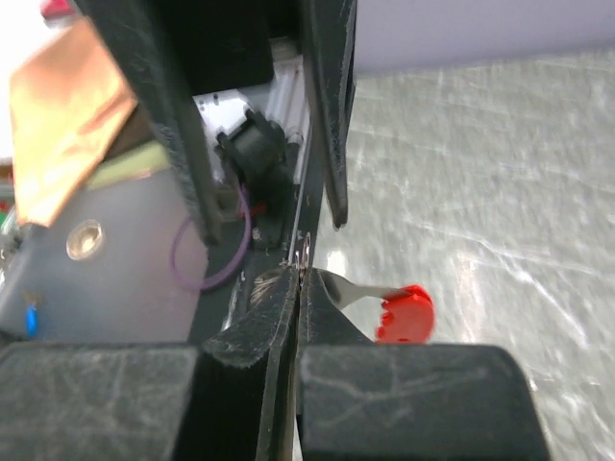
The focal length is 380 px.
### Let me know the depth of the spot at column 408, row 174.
22.0 inches

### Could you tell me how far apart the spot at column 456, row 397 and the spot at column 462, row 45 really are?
29.2 inches

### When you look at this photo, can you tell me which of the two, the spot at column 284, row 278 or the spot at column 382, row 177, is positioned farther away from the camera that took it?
the spot at column 382, row 177

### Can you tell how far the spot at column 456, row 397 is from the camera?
1.2 inches

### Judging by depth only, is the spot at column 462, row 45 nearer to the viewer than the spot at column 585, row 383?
no

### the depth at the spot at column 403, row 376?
1.3 inches

